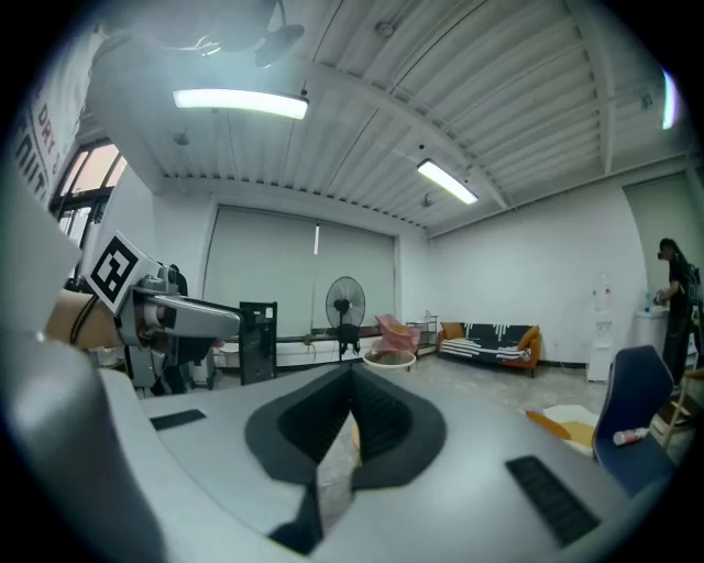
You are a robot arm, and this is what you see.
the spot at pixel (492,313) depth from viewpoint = 257 cm
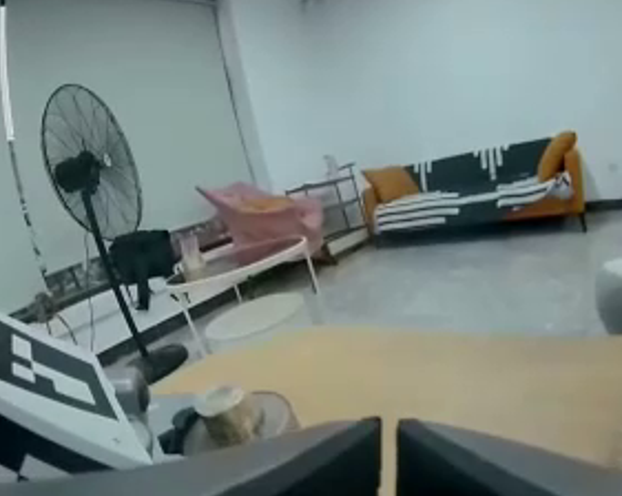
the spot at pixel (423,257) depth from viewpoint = 224 cm
